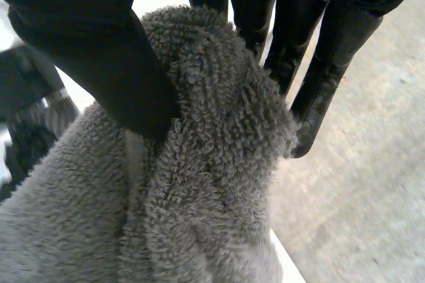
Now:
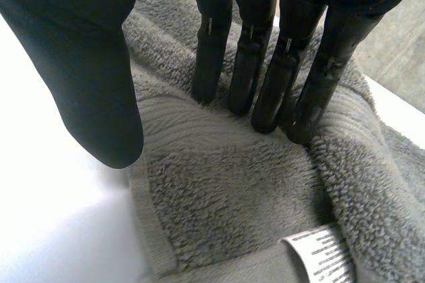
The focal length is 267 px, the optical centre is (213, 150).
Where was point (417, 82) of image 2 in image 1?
[314, 264]
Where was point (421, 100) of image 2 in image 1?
[314, 282]
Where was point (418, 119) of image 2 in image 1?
out of view
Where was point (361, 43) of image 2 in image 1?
[280, 210]
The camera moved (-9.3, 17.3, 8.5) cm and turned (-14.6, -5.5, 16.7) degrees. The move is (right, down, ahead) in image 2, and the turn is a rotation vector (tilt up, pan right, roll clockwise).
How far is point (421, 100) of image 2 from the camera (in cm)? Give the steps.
Same point in image 1: (314, 282)
Lens distortion: small
Without the rotation = (314, 282) rotated by (14.6, 5.5, -16.7) degrees = (359, 174)
Parallax in y = 174 − 100 = 74 px
Pixels from centre = 174 − 150 = 24 px
Depth = (focal length × move down − pixels from centre × move ahead) ÷ parallax = (267 × 17.3 − 24 × 8.5) ÷ 74 = (4619.1 − 204) ÷ 74 = 4415.1 ÷ 74 = 59.7 cm
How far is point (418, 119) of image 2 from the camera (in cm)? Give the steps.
Same point in image 1: out of view, so can't triangulate
Depth ≈ 55.6 cm
